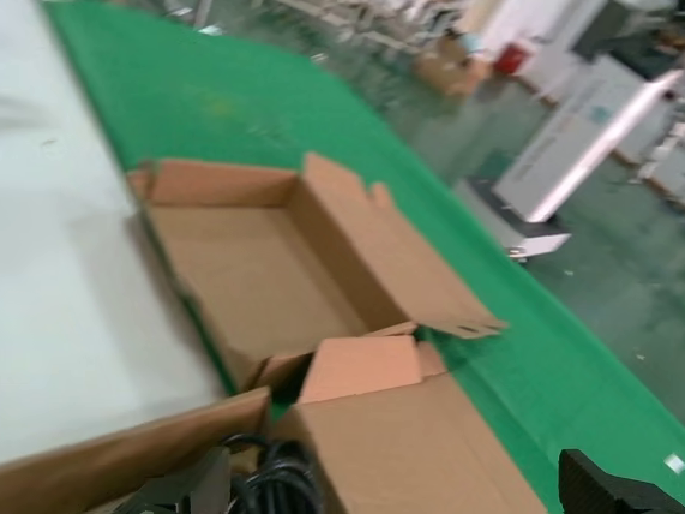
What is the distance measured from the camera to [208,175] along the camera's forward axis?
0.50 meters

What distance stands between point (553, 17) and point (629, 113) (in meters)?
5.45

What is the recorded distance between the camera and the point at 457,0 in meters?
5.34

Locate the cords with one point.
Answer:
(266,491)

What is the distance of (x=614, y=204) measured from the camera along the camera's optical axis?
4.80 metres

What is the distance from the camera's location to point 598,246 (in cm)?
365.2

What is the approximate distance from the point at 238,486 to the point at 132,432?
69 millimetres

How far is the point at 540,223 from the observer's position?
8.424 ft

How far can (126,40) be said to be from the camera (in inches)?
29.11

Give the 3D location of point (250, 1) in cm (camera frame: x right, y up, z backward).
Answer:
(-85.8, 237.4, -441.4)

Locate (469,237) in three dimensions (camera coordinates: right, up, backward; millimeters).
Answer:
(219, 34, -805)

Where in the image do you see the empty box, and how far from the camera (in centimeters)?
[230, 263], 48.3 centimeters

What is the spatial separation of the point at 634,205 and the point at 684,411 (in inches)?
131.48

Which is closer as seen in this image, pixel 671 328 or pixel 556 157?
pixel 556 157

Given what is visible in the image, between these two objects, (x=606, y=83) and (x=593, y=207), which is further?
(x=593, y=207)

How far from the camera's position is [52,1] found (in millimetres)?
720

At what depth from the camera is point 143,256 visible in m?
0.44

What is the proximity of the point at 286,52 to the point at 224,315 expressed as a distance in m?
0.81

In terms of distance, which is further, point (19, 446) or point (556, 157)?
point (556, 157)
